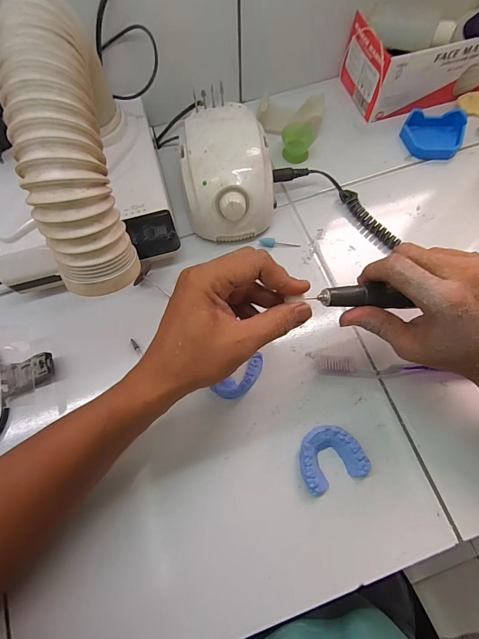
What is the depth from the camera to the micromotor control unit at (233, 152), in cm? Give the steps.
Opposite edges: (212, 85), (240, 242)
True span across the view ≈ 18.9 cm
Span in the image = √((240 - 212)² + (242 - 85)²) = 159 px
Focal length ≈ 330 px
Distance = focal length × true span / span in the image = 330 × 18.9 / 159 = 39.2 cm
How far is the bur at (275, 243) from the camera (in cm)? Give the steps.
Opposite edges: (259, 244), (299, 244)
True span across the view ≈ 4.9 cm
Span in the image = 299 - 259 = 40 px
Distance = focal length × true span / span in the image = 330 × 4.9 / 40 = 40.4 cm
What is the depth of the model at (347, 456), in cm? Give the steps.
Opposite edges: (300, 475), (363, 449)
True span across the view ≈ 6.5 cm
Span in the image = √((363 - 300)² + (475 - 449)²) = 68 px
Distance = focal length × true span / span in the image = 330 × 6.5 / 68 = 31.5 cm
